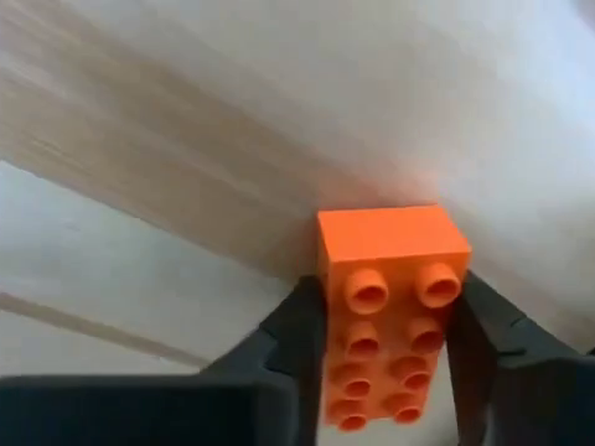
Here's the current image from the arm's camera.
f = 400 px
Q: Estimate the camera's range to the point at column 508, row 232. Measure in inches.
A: 4.4 inches from the camera.
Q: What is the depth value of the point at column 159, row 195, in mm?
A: 98 millimeters, roughly.
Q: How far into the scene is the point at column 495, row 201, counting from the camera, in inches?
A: I'd say 4.1 inches.
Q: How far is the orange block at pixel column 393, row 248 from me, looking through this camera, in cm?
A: Somewhere near 8.6 centimeters.
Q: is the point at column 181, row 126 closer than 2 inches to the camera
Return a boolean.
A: false
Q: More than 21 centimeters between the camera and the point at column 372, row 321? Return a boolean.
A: false
